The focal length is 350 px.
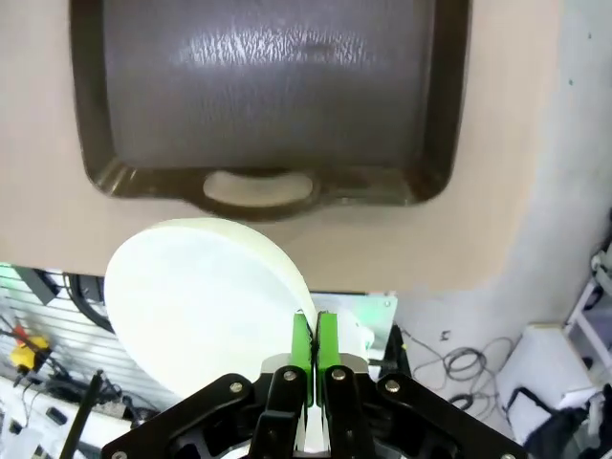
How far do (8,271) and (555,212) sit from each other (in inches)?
73.25

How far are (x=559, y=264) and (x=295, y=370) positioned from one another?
175.9cm

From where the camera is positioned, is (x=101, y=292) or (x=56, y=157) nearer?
(x=56, y=157)

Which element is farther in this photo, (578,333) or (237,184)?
(578,333)

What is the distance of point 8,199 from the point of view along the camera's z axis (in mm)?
289

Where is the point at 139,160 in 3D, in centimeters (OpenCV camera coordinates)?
(-14.4, -6.6, 26.9)

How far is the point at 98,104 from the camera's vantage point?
23.6 cm

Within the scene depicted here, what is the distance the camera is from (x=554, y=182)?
3.840 feet

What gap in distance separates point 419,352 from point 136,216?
1651mm

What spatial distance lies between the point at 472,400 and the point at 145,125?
2.35 metres

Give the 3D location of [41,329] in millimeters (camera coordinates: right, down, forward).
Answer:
(-605, 211, 606)

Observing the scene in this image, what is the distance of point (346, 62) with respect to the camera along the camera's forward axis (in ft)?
0.76

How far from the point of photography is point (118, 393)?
615mm

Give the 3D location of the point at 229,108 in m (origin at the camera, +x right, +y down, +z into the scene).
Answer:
(-0.059, -0.098, 0.250)

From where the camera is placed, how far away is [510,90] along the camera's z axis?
0.24m

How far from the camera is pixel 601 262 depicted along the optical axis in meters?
1.29

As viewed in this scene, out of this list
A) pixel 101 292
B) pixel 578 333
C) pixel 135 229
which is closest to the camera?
pixel 135 229

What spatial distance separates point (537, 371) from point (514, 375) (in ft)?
0.64

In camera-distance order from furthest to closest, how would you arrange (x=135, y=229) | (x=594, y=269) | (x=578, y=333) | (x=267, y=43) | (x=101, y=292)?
(x=578, y=333) > (x=594, y=269) > (x=101, y=292) > (x=135, y=229) > (x=267, y=43)

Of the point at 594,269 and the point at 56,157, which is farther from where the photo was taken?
the point at 594,269

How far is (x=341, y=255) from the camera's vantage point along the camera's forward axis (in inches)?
12.49

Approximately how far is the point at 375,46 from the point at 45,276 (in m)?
0.67

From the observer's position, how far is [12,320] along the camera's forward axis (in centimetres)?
58.0
